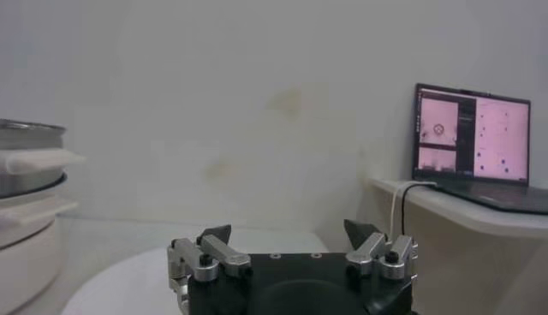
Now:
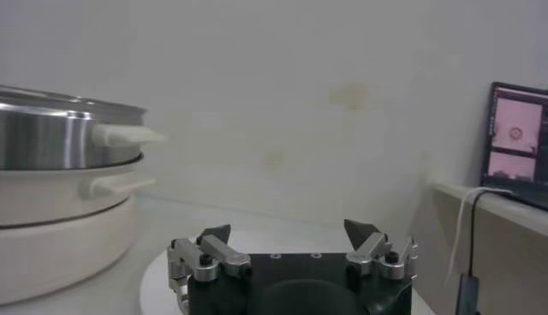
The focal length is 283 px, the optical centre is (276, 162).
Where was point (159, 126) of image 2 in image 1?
[93, 142]
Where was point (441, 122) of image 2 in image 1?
[374, 123]
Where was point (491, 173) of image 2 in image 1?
[420, 167]
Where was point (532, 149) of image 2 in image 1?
[453, 143]
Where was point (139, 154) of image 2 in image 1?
[61, 176]
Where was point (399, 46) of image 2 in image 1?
[331, 53]
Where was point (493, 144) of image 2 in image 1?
[420, 140]
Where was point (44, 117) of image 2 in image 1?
out of view
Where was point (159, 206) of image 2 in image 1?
[98, 226]
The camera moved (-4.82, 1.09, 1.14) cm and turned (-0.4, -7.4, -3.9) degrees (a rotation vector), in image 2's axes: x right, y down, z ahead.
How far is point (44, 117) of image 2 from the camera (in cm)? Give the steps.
Match in image 1: out of view, so can't triangulate
Estimated depth ~ 27.5 cm
